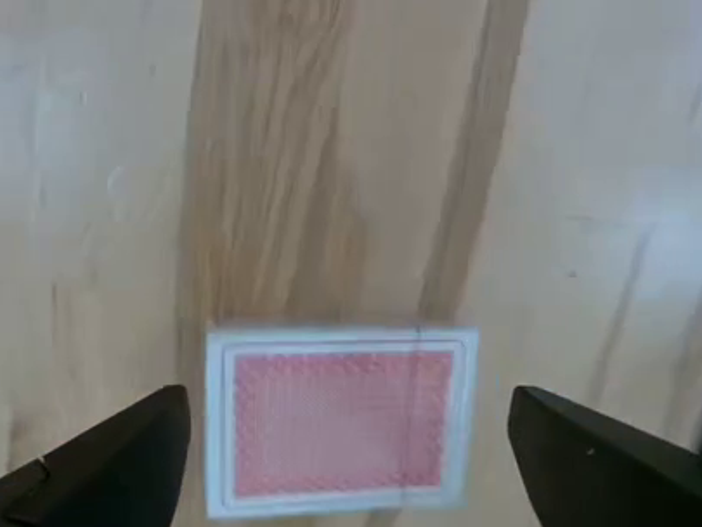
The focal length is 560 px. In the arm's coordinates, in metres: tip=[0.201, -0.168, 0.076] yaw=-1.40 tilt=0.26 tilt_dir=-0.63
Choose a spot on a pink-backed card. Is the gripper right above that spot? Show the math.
Pink-backed card: at (340, 422)
Where the gripper would land: (291, 335)
Offset right in the image ≈ 0.017 m
Offset up in the image ≈ -0.032 m
Image right, in the arm's axes = (cos(yaw), sin(yaw)) = (cos(-1.40), sin(-1.40)) = (0.170, -0.985)
Image up, in the arm's axes = (-sin(yaw), cos(yaw)) = (0.985, 0.170)
Move = offset right · image right + offset up · image up = 0.017 · (0.170, -0.985) + (-0.032) · (0.985, 0.170) = (-0.029, -0.022) m
Goal = tip + move = (0.201, -0.168) + (-0.029, -0.022) = (0.172, -0.190) m
Distance to move = √((-0.029)² + (-0.022)²) = 0.036 m
Lined up (within 0.02 m)? 0.036 ≥ 0.02, so no
